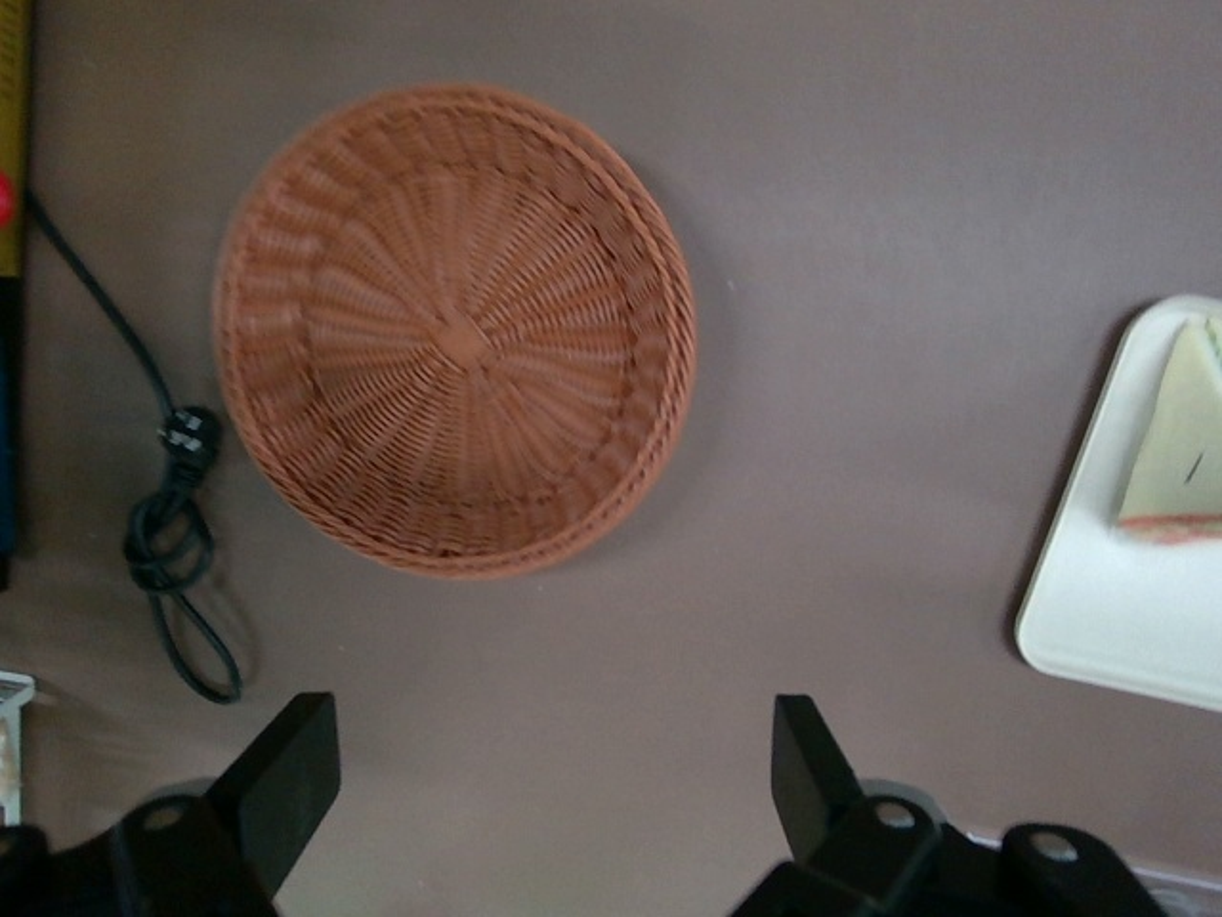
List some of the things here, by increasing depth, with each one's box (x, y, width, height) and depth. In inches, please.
- brown wicker basket: [216, 86, 479, 491], 19.2 in
- cake slice: [1117, 317, 105, 227], 19.3 in
- white rectangular plate: [1016, 296, 206, 415], 20.2 in
- black coiled cable: [27, 193, 215, 512], 21.2 in

